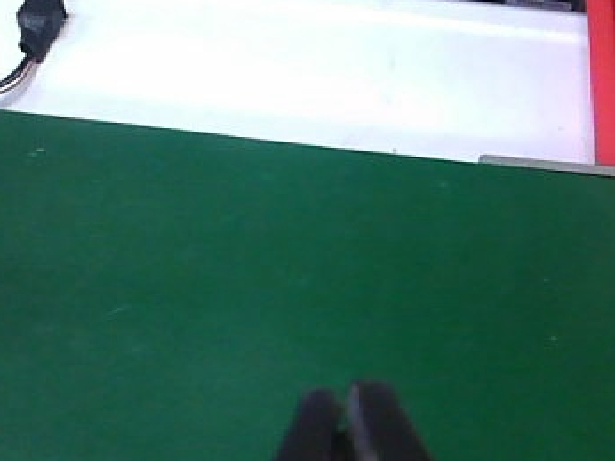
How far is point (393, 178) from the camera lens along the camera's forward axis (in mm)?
339

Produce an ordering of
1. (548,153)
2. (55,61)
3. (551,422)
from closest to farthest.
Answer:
(551,422) < (548,153) < (55,61)

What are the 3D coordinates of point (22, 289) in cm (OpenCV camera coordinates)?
(-10.1, 2.1, 31.6)

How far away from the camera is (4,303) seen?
1.028 feet

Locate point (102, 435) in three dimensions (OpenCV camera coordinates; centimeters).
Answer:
(-6.6, 6.6, 28.7)

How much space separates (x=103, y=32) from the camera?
0.477 meters

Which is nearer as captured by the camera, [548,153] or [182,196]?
[182,196]

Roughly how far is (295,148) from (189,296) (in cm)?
7.6

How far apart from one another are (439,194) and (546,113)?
141 mm

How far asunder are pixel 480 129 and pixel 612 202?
0.119 m

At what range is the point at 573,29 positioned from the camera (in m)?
0.480

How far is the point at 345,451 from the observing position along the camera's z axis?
0.095 m

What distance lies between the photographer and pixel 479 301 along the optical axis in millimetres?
311

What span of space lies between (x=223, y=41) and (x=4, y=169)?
168 mm

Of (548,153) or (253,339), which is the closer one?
(253,339)

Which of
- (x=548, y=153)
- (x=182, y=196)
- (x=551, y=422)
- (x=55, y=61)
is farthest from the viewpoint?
(x=55, y=61)

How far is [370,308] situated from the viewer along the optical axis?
31.0cm

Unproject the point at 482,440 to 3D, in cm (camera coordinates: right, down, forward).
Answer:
(5.7, 6.8, 28.3)

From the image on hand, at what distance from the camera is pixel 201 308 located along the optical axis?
311 mm

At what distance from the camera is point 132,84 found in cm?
45.6

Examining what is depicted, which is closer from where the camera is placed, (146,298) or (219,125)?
(146,298)

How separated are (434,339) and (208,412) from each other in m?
0.081

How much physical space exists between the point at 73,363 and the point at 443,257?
135mm
